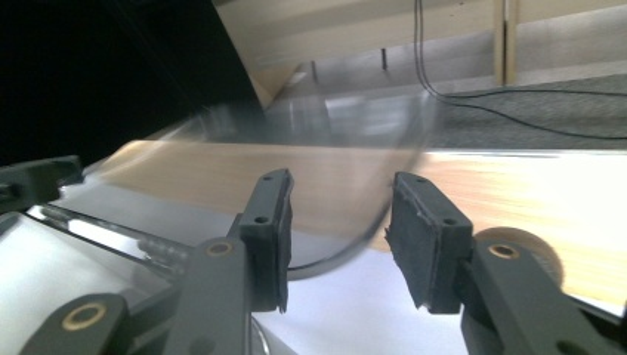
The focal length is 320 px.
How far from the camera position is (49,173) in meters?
0.192

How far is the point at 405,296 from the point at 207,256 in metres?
0.131

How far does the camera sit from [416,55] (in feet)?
5.181

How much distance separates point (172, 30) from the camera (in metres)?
1.178

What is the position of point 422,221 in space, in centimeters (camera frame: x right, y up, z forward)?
(2.7, -1.1, 7.9)

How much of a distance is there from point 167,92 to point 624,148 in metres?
1.601

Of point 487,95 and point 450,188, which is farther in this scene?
point 487,95

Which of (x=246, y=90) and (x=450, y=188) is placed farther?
(x=246, y=90)

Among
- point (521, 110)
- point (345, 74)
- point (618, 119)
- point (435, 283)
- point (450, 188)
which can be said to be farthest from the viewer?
point (345, 74)

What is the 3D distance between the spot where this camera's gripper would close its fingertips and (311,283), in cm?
9.9

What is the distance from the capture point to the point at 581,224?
180mm

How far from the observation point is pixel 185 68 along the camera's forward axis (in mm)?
1318

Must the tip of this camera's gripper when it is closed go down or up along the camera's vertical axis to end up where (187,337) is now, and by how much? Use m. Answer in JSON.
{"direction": "down", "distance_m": 0.017}

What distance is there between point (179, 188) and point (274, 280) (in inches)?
12.05

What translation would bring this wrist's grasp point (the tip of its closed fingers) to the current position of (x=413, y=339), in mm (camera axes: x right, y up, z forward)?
(39, -71, 39)

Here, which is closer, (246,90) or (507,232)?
(507,232)

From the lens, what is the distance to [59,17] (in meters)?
1.051

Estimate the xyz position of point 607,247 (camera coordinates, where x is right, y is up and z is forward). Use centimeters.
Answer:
(15.4, -3.7, 16.8)

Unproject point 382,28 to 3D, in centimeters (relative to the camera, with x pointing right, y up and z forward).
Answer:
(26.5, 56.5, 122.2)

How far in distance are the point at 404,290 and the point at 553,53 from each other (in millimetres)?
1496

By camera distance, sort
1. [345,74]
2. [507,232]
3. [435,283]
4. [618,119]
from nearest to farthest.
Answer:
[435,283]
[507,232]
[618,119]
[345,74]

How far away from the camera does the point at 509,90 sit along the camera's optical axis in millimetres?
1203

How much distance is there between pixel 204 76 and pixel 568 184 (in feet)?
4.364

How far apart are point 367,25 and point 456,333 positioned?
4.211 feet

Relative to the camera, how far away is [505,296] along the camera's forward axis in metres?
0.055

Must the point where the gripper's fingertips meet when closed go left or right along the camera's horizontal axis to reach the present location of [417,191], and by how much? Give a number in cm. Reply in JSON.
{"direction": "right", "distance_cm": 2.0}

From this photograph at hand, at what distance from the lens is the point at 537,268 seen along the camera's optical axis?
0.063 m
